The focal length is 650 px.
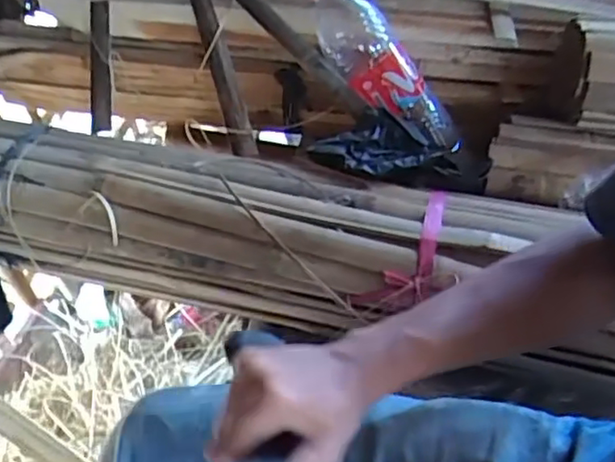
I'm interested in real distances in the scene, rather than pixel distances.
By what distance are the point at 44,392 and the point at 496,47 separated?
959mm

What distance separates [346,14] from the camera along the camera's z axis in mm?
851

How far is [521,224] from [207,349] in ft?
2.555

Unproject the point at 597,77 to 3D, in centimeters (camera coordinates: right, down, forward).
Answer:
(31.5, -16.7, 71.3)

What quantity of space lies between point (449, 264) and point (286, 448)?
0.998 feet

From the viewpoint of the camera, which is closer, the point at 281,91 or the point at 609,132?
the point at 609,132

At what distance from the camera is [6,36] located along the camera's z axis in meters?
1.003

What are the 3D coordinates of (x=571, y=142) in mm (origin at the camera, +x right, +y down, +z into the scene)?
(313, -105, 779)

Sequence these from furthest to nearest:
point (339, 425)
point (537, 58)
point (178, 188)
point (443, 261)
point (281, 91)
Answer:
point (281, 91) > point (537, 58) > point (178, 188) > point (443, 261) > point (339, 425)

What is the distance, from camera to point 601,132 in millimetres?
778

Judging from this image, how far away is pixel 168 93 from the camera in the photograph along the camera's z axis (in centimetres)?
97.1

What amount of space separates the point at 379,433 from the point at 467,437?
69mm

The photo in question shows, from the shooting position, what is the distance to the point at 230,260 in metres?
0.704

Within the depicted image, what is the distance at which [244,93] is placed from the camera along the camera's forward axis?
94.4 cm

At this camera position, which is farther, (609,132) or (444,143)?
(444,143)

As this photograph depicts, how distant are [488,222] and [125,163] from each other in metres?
0.422

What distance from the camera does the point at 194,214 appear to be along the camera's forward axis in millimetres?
722

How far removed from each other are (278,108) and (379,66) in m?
0.205

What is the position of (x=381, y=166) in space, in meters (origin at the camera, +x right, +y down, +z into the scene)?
(0.084, -0.074, 0.739)

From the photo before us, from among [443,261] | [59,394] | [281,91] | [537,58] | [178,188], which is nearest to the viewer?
[443,261]

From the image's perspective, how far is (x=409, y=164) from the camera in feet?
2.450

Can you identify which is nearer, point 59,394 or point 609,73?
point 609,73

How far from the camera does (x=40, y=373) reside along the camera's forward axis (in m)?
1.186
